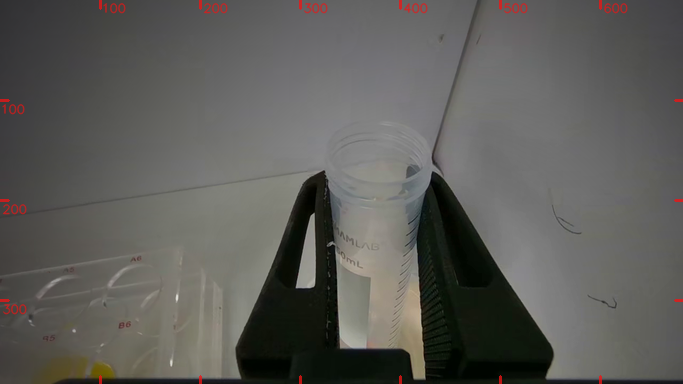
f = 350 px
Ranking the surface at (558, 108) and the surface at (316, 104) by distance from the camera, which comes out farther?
surface at (316, 104)
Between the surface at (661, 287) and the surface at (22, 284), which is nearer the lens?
surface at (661, 287)
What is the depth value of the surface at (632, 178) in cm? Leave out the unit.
13.2
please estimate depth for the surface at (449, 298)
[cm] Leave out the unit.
10.0
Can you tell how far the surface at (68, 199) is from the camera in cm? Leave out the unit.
29.0
